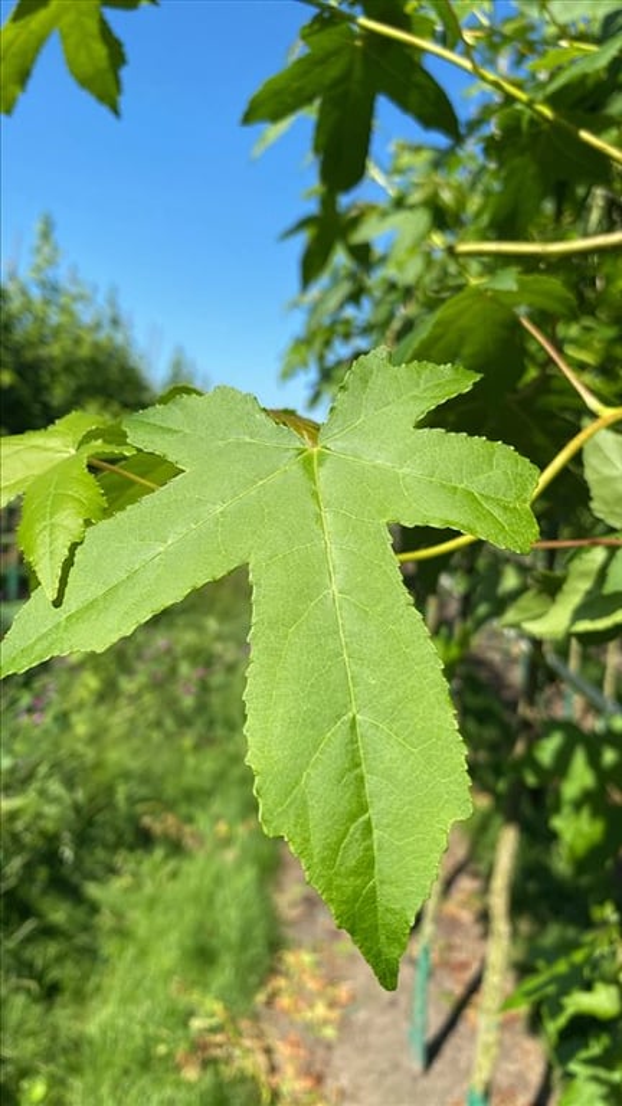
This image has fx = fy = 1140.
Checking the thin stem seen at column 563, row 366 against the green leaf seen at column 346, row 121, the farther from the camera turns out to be the green leaf.
